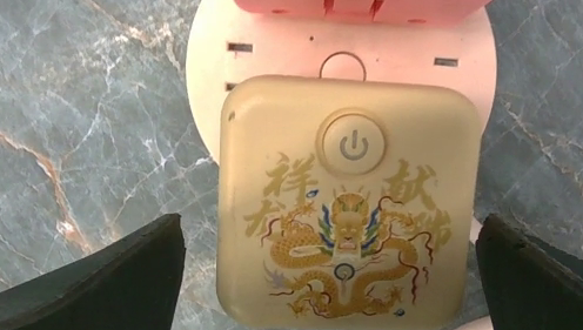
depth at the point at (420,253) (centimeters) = 11.0
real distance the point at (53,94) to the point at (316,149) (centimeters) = 13.3
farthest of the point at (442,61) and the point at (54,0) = point at (54,0)
